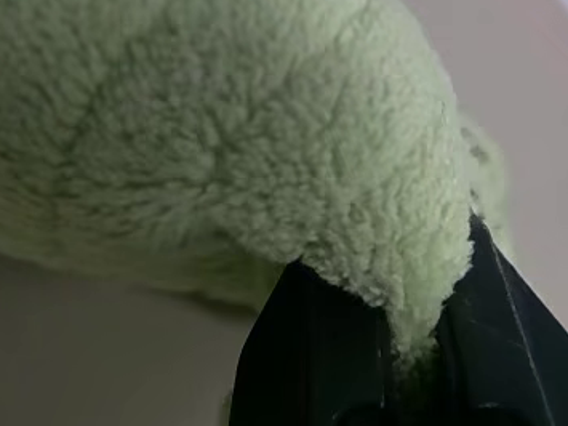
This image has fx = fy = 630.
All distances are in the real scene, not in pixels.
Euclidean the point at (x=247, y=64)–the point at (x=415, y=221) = 0.9 inches
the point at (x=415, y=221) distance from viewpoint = 2.5 inches
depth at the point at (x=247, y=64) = 2.3 inches
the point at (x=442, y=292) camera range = 2.5 inches
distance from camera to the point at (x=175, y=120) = 2.4 inches
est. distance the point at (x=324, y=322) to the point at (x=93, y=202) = 1.1 inches
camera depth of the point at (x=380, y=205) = 2.4 inches
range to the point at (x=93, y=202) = 2.7 inches
